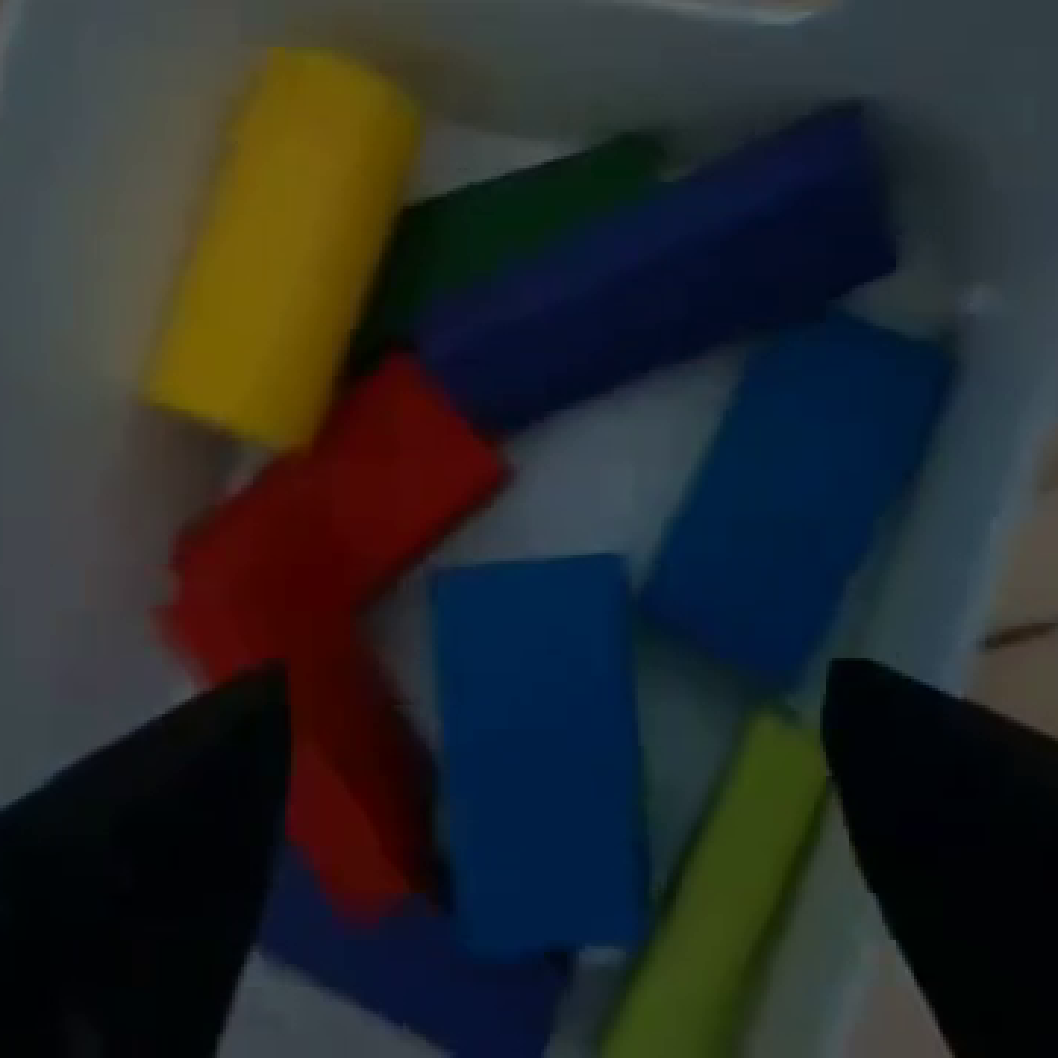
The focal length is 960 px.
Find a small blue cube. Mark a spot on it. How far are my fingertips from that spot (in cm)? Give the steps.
Where the fingertips would meet: pixel (568, 704), depth ≈ 11.0 cm
Small blue cube: pixel (542, 753), depth ≈ 13.8 cm
Ahead = object depth − fingertip depth = 13.8 − 11.0 = 2.8 cm
Right of the fingertips ≈ -0.1 cm
Down from the fingertips ≈ 1.2 cm
Distance = √(ahead² + right² + down²) = √(2.8² + (-0.1)² + 1.2²) = 3.0 cm
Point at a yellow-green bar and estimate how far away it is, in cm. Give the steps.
Position in the image: (686, 1000)
Edges: (678, 880), (772, 923)
Span in the image = √((772 − 678)² + (923 − 880)²) = 103 px
True span ≈ 1.6 cm
Depth = focal length × true span / span in the image = 960 × 1.6 / 103 = 14.9 cm
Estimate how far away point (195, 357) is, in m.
0.152
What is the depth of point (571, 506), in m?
0.178
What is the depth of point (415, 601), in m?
0.180
